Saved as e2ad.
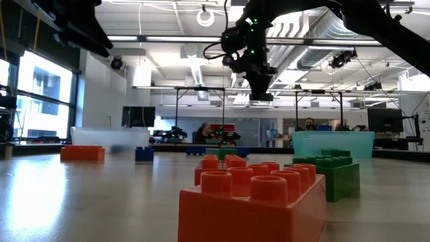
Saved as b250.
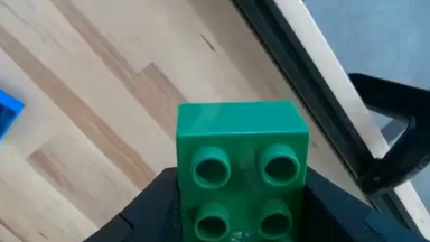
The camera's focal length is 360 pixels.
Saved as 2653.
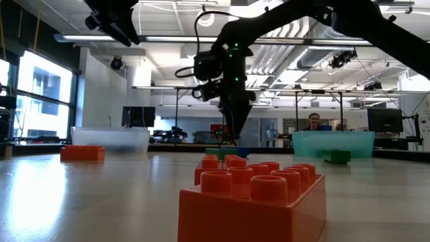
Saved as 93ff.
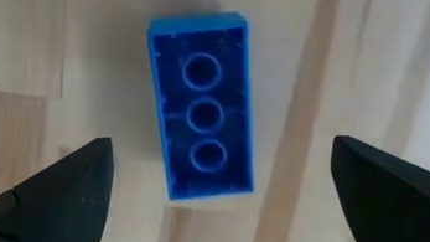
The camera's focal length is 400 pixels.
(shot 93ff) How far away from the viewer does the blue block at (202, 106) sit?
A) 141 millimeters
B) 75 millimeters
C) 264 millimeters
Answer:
A
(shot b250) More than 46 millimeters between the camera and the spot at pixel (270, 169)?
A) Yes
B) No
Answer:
A
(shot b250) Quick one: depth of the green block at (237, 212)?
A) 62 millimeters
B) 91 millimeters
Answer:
B
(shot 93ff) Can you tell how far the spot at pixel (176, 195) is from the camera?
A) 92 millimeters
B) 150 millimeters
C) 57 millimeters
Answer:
B
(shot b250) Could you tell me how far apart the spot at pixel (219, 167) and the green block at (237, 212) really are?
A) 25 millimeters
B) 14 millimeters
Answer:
B
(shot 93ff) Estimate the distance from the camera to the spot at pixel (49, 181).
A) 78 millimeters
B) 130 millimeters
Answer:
A
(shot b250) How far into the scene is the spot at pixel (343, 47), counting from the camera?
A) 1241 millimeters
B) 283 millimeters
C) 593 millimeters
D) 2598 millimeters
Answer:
A
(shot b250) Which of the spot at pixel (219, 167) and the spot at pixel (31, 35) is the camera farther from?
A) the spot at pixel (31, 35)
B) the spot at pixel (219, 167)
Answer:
A
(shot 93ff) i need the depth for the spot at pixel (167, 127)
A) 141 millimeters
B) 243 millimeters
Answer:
A
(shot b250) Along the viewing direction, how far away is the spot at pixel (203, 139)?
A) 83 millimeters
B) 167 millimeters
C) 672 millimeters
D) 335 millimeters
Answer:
A
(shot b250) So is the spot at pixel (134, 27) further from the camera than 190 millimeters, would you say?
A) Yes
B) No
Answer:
A
